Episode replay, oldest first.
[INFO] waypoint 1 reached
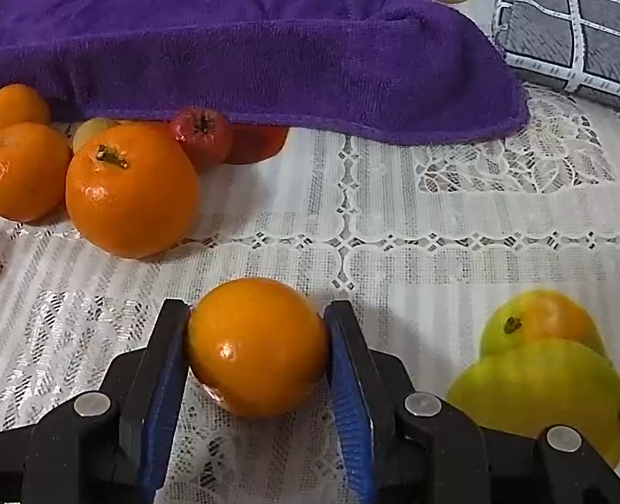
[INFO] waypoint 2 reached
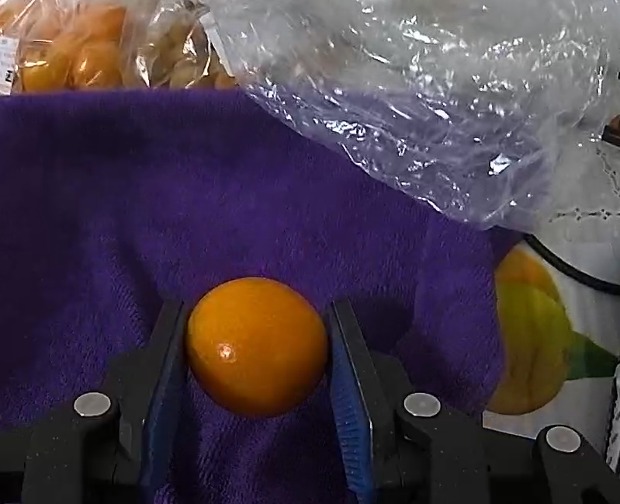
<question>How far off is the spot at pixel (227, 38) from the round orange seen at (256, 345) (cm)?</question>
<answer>15.5 cm</answer>
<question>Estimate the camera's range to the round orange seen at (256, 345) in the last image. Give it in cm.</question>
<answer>10.3 cm</answer>
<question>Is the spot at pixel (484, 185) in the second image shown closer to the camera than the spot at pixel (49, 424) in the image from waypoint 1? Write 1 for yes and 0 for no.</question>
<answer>0</answer>
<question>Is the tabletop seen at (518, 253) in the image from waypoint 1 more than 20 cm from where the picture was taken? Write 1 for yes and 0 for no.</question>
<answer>0</answer>
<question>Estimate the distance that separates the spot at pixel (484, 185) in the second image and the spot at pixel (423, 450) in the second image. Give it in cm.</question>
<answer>9.0 cm</answer>
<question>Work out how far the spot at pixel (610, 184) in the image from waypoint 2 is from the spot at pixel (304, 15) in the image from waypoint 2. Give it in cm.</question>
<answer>15.7 cm</answer>
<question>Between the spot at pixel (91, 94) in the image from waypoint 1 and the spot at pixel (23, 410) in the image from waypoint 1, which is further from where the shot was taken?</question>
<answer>the spot at pixel (91, 94) in the image from waypoint 1</answer>
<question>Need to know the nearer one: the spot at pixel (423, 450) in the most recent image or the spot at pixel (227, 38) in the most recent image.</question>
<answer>the spot at pixel (423, 450) in the most recent image</answer>
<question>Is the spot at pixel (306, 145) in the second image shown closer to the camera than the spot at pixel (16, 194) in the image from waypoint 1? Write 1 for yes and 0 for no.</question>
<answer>0</answer>
